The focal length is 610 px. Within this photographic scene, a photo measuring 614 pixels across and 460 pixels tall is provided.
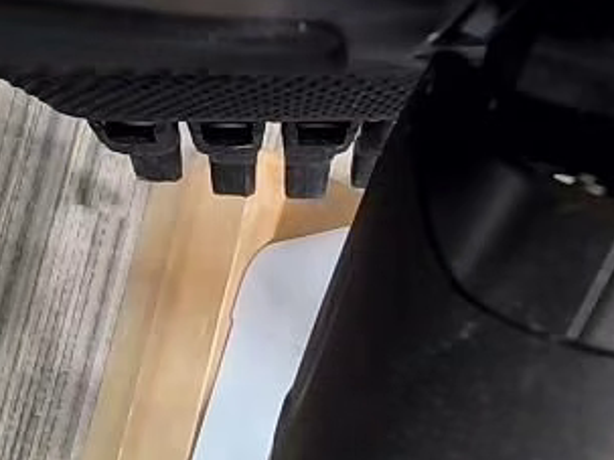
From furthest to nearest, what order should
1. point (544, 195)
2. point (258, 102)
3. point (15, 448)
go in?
point (15, 448)
point (258, 102)
point (544, 195)

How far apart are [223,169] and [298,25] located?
124mm

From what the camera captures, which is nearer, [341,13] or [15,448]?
[341,13]

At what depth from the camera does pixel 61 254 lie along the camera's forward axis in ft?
1.695

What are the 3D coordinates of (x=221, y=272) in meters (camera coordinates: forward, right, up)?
(0.454, -0.065, -0.032)

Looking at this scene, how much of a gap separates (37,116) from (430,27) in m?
0.509

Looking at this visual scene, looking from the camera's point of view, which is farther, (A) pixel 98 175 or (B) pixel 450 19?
(A) pixel 98 175

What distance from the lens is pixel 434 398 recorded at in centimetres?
6.4

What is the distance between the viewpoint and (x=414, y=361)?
6.4 centimetres

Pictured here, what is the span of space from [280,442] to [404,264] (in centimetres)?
3.2

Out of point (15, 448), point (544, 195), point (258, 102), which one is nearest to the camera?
point (544, 195)

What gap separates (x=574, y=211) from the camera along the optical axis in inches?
2.20

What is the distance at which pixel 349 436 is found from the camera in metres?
0.069

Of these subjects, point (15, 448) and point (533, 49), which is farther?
point (15, 448)

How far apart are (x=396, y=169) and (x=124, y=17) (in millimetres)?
31

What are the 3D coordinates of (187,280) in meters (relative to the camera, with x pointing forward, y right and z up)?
(0.486, -0.098, -0.041)

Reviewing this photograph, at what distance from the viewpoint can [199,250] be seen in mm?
486

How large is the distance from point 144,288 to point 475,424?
0.497 m

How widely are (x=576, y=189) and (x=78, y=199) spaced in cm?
52.0

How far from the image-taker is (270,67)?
67mm

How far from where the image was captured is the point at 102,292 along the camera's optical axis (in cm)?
53.9

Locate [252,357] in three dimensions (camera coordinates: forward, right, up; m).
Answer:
(0.386, -0.036, -0.082)

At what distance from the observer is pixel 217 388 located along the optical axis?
40.3cm
